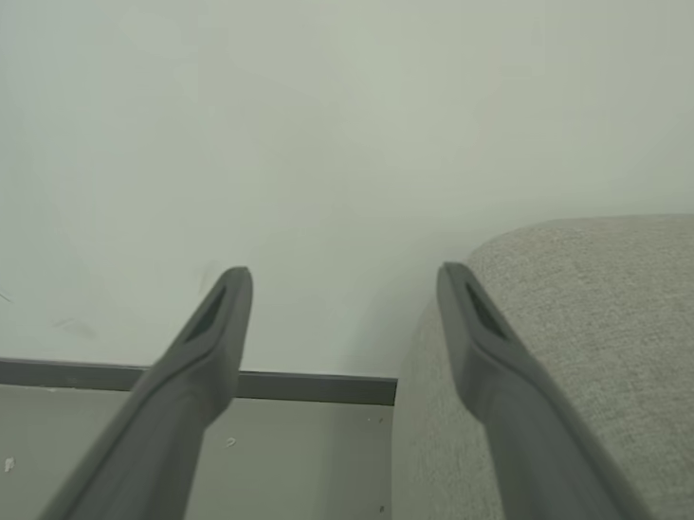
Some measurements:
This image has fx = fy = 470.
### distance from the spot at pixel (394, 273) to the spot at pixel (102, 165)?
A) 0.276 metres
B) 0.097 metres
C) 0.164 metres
A)

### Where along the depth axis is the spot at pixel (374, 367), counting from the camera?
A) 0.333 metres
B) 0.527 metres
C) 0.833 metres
B)

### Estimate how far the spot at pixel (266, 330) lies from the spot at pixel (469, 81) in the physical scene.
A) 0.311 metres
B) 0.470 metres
A)

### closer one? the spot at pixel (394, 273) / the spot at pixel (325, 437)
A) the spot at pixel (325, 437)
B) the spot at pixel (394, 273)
B)

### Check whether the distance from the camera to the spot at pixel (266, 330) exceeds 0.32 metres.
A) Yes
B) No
A)

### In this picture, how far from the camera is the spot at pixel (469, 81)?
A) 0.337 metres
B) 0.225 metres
A)

